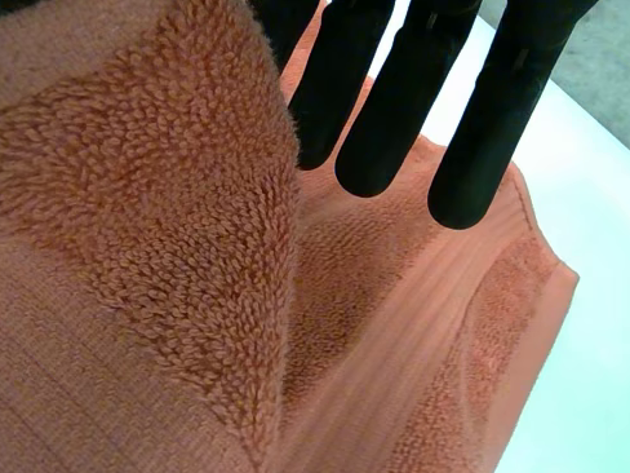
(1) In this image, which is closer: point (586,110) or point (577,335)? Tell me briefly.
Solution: I'd say point (577,335).
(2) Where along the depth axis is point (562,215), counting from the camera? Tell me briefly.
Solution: The camera is 36.6 cm from point (562,215).
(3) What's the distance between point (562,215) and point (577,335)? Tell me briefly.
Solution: About 11.4 cm.
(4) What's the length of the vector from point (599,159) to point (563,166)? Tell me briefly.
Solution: Best guess: 8.1 cm.
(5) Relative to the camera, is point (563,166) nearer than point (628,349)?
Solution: no
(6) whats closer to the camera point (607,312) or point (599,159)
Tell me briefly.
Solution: Point (607,312) is closer.
